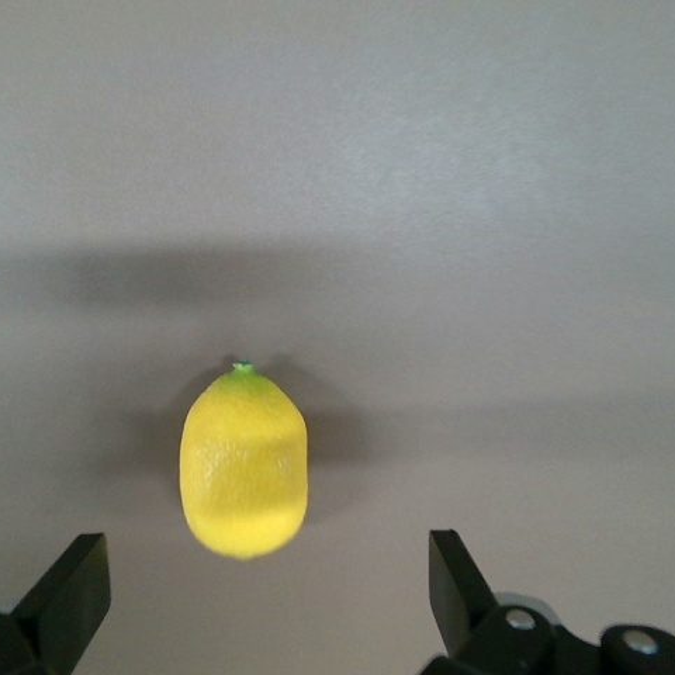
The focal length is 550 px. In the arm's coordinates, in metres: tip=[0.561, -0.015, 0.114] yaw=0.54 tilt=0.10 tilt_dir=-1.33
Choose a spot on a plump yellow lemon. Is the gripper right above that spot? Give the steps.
Plump yellow lemon: at (243, 471)
Spot straight below the gripper: (282, 448)
Gap right in the image ≈ -0.016 m
Gap up in the image ≈ -0.007 m
Image right, in the arm's axes = (cos(yaw), sin(yaw)) = (cos(0.54), sin(0.54)) = (0.858, 0.514)
Image up, in the arm's axes = (-sin(yaw), cos(yaw)) = (-0.514, 0.858)
Move = gap right × image right + gap up × image up = -0.016 × (0.858, 0.514) + (-0.007) × (-0.514, 0.858) = (-0.010, -0.014) m
Target = tip + move = (0.561, -0.015) + (-0.010, -0.014) = (0.551, -0.029) m
Distance to move = √((-0.010)² + (-0.014)²) = 0.017 m
Lined up (within 0.02 m)? 0.017 < 0.02, so yes
